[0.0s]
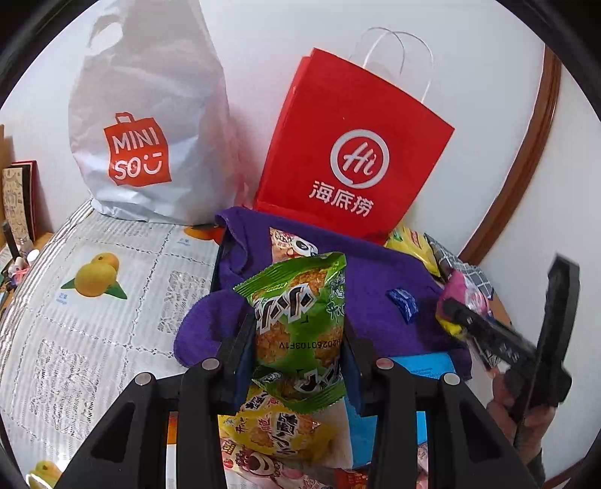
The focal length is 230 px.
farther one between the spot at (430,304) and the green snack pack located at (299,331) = spot at (430,304)
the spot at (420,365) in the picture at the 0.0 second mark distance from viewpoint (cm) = 17.3
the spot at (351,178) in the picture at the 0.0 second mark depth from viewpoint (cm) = 29.7
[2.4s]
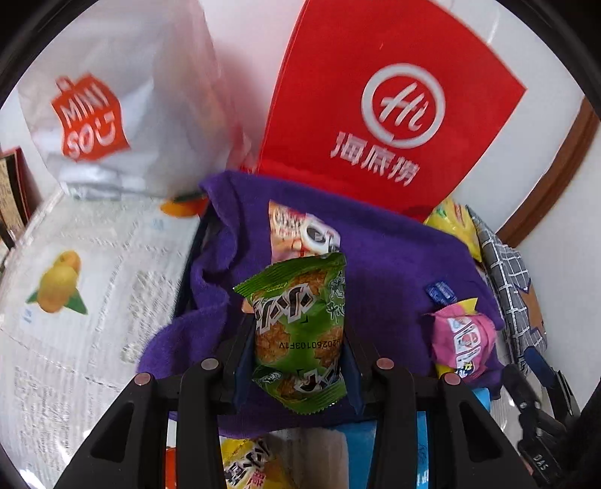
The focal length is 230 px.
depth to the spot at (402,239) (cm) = 27.0
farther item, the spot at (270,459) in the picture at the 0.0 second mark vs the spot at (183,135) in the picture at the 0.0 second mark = spot at (183,135) in the picture at the 0.0 second mark
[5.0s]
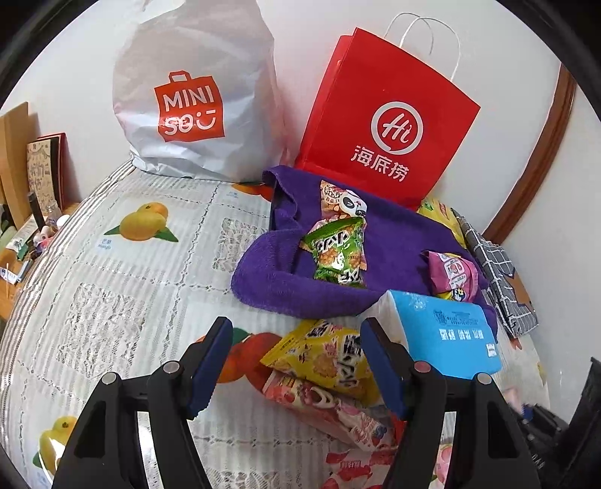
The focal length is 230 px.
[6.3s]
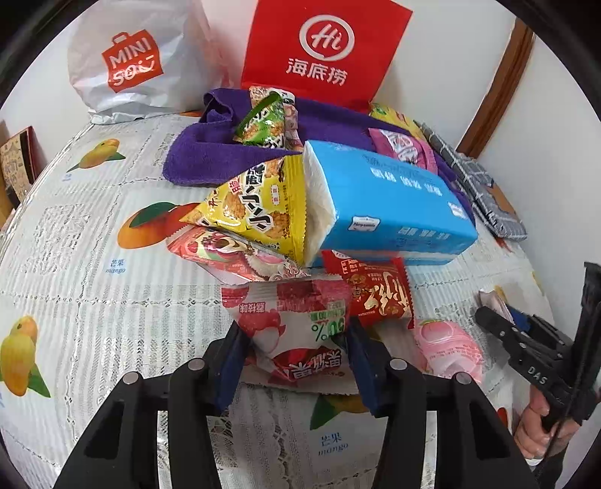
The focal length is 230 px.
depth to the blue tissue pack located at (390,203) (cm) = 13.5
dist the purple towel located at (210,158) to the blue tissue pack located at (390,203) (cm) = 14.0
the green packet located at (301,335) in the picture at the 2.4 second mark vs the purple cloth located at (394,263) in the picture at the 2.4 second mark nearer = green packet
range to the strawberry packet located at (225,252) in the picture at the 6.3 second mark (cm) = 12.8
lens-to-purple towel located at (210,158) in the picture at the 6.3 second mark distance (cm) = 16.4
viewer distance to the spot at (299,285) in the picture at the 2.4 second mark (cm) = 9.4
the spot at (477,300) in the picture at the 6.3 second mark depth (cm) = 19.4
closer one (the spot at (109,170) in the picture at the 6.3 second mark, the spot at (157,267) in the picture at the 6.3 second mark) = spot at (157,267) in the picture at the 6.3 second mark
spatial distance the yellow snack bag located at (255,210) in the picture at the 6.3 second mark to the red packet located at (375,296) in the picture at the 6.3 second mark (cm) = 8.8
